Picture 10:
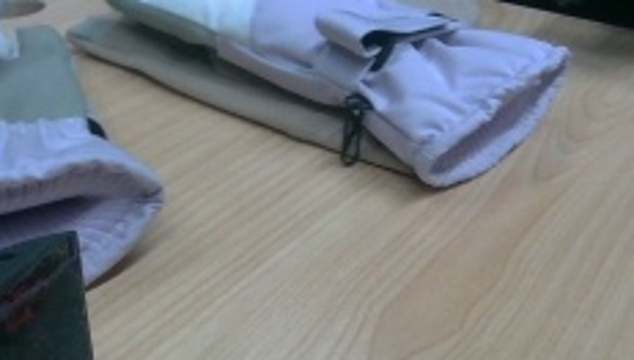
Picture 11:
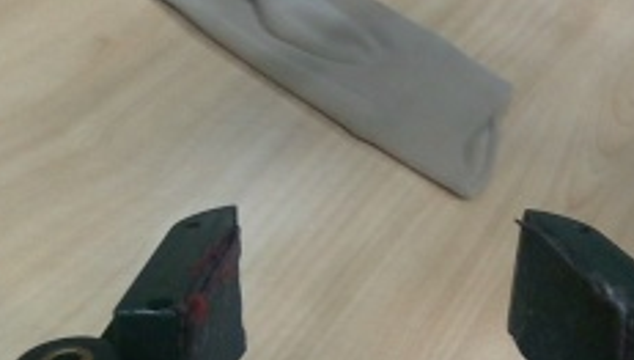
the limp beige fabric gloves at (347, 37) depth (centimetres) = 31.3
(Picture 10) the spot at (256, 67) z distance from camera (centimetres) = 28.4
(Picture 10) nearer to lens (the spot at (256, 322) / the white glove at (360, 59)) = spot at (256, 322)
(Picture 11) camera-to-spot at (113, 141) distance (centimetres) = 25.7
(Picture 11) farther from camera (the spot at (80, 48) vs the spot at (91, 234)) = spot at (80, 48)
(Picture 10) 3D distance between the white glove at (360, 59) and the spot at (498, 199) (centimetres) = 8.1
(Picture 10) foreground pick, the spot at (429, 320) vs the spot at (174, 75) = spot at (429, 320)
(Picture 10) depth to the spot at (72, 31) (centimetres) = 36.1
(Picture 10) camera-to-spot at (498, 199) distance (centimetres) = 23.8
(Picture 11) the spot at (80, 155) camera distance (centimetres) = 25.0
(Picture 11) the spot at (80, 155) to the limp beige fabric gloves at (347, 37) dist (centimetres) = 14.4
